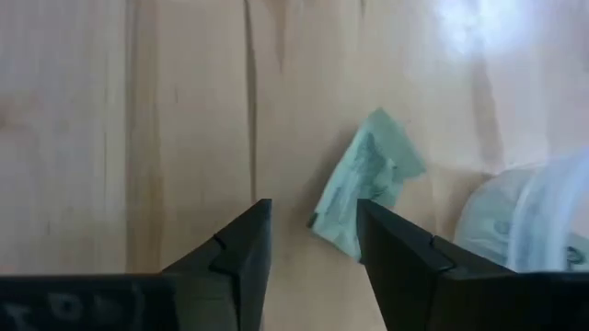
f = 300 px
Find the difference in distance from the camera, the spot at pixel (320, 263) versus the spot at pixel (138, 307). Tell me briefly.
The spot at pixel (320, 263) is farther by 8.5 cm.

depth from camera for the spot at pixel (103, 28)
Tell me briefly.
Somewhere near 10.4 cm.

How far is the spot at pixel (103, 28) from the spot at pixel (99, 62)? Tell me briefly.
~1.3 cm

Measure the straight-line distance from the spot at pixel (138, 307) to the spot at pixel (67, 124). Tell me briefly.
My estimate is 8.9 cm.

